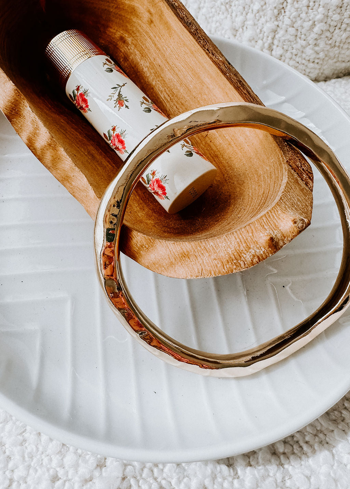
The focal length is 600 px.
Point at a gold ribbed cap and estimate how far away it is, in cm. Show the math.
Pixel: (70, 52)
Edge pixels: (53, 65), (88, 38)
Size in the image = sqrt((88 - 53)**2 + (65 - 38)**2) = 44 px
Actual size ~ 1.7 cm
Distance from the camera = focal length * actual size / size in the image = 600 * 1.7 / 44 = 23.2 cm
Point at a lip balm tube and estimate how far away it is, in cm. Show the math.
Pixel: (126, 118)
Edge pixels: (54, 38), (197, 196)
Size in the image = sqrt((197 - 54)**2 + (196 - 38)**2) = 213 px
Actual size ~ 7.8 cm
Distance from the camera = focal length * actual size / size in the image = 600 * 7.8 / 213 = 22.0 cm
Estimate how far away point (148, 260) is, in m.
0.190
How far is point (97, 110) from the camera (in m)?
0.223
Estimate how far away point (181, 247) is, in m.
0.185
